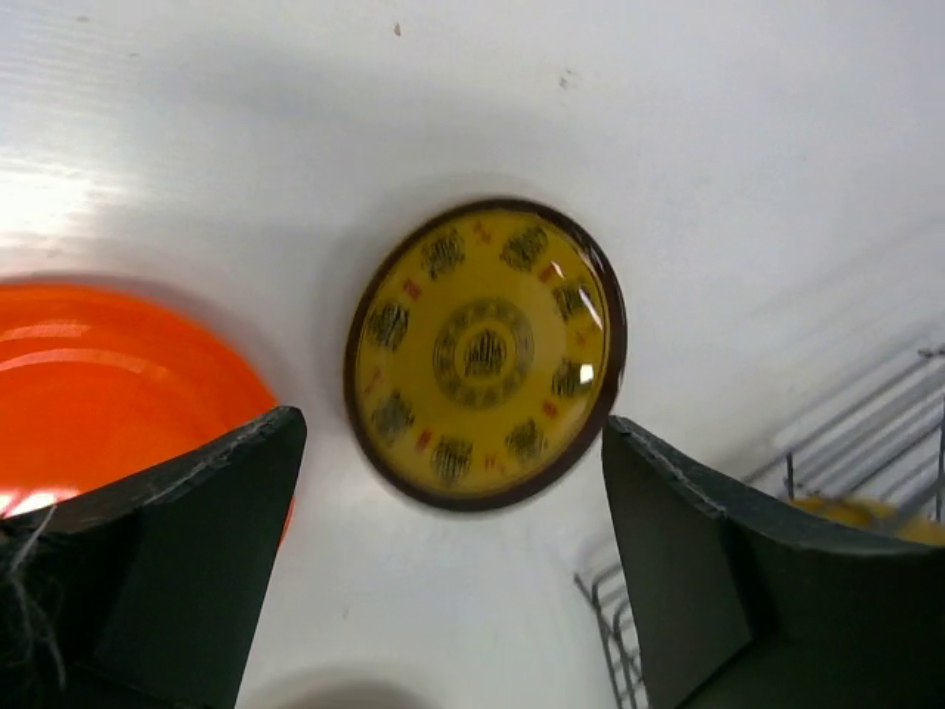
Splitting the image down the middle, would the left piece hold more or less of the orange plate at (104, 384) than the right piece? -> more
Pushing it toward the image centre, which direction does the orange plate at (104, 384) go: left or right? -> right
